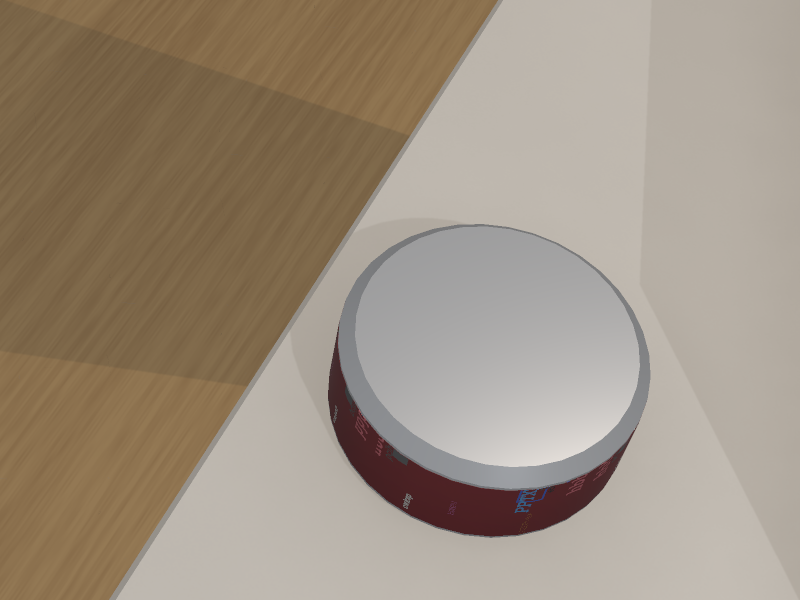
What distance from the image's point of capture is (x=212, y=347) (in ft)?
4.706

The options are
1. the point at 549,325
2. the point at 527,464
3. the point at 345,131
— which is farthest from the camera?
the point at 345,131

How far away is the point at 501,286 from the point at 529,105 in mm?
109

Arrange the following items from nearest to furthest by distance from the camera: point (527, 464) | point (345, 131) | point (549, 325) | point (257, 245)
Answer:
1. point (527, 464)
2. point (549, 325)
3. point (257, 245)
4. point (345, 131)

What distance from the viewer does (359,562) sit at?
1.380 feet

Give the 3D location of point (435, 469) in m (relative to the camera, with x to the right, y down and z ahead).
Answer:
(0.009, 0.043, 0.404)

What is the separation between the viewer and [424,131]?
0.512 metres

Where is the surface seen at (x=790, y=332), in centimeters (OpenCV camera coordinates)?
(11.9, 1.0, 48.5)

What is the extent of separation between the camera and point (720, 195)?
51.4 centimetres

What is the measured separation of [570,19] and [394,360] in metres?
0.186

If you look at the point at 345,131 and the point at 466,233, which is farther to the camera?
the point at 345,131

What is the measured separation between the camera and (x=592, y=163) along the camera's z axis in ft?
1.687

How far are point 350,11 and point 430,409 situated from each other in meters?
1.341

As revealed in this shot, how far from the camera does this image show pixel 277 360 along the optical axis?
0.454 meters

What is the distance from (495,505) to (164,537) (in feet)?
0.284

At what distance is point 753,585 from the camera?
17.04 inches

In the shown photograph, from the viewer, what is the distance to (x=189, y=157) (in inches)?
61.36

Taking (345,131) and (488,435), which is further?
(345,131)

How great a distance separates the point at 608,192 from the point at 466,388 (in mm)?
120

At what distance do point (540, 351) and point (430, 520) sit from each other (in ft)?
0.175

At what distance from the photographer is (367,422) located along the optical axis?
411mm

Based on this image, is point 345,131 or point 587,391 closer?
point 587,391

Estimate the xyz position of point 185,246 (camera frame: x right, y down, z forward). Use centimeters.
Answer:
(-20.1, -5.0, 149.5)
